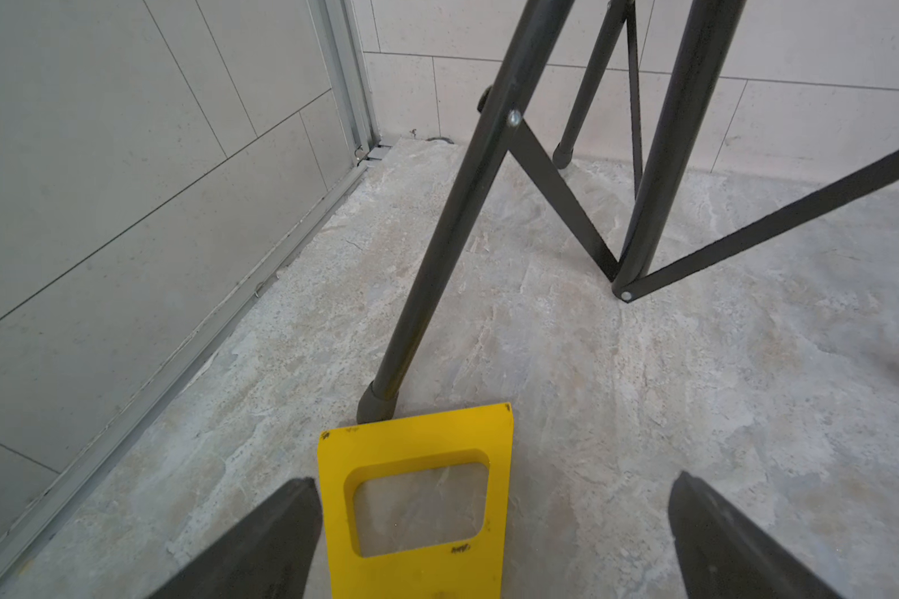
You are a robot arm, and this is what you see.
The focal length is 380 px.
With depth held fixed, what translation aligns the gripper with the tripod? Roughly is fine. right 8 cm, up 10 cm
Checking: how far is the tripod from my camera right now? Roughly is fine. ~15 cm
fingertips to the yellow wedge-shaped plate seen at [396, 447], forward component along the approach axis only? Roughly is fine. ~6 cm
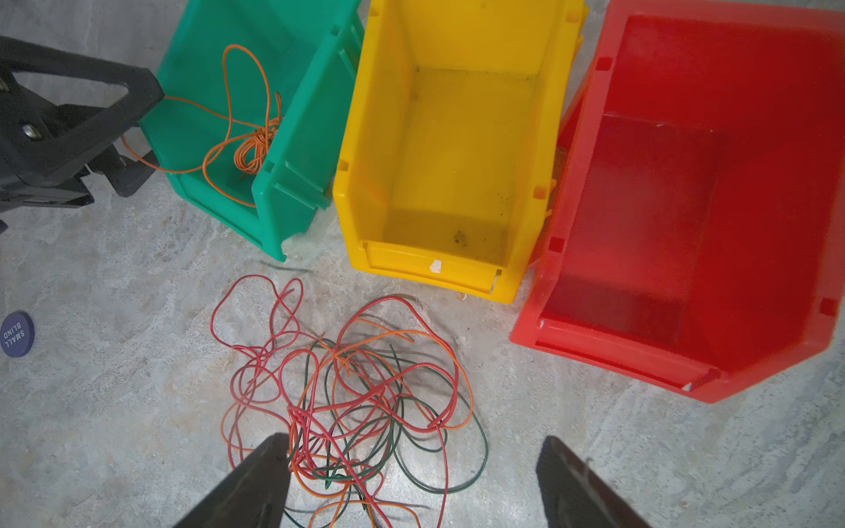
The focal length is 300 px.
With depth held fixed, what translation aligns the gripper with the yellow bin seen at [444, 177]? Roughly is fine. right 3 cm, up 5 cm
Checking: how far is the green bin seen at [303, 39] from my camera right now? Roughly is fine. ~26 cm
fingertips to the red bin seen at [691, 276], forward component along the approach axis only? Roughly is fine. ~13 cm
